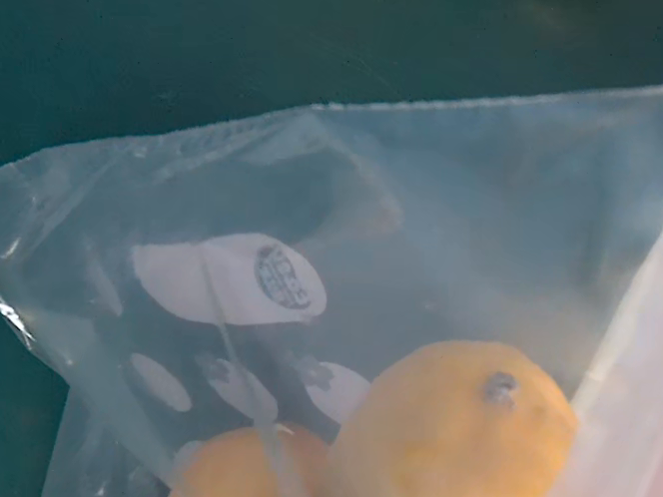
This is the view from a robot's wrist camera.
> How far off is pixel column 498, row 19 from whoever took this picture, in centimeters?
That's 29.8 cm.
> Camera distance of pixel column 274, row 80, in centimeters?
That's 28.0 cm.
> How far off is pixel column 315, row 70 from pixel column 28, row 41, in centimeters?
Estimated: 10.0 cm.
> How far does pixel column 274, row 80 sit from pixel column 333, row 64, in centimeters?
Best guess: 2.5 cm.
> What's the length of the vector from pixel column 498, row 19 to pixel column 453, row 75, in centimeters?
It's about 3.2 cm.
